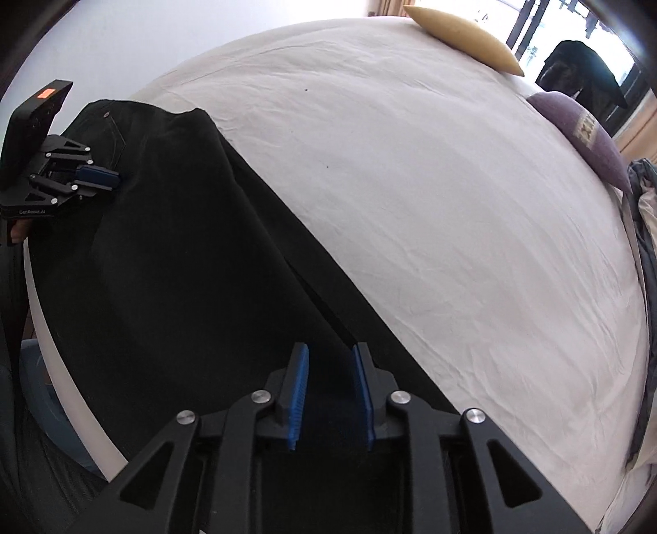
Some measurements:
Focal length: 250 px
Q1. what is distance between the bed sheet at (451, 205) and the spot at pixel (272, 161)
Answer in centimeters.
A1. 16.6 centimeters

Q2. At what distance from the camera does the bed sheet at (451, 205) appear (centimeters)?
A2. 20.2 centimeters

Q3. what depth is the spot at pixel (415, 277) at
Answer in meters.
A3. 0.176 meters

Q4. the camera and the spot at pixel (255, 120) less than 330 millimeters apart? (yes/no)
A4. yes

